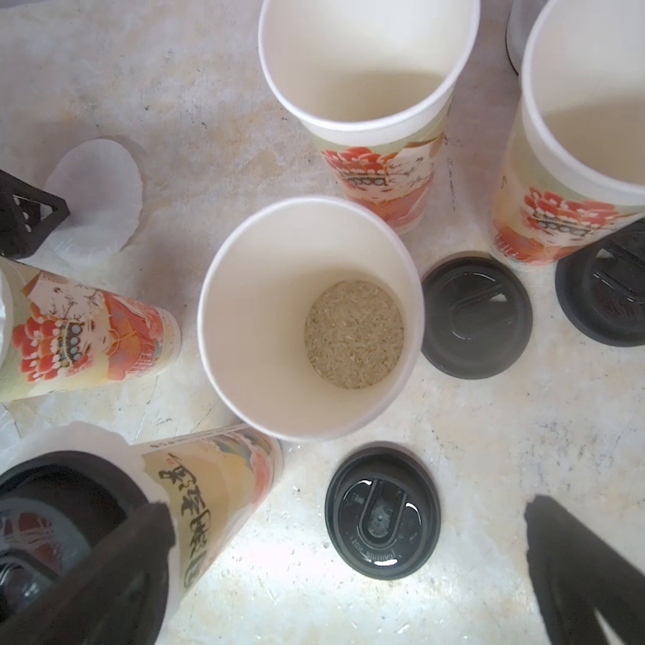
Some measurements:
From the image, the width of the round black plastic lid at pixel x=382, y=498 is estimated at 9 cm.
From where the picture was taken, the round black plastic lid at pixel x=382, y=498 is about 28 cm away.
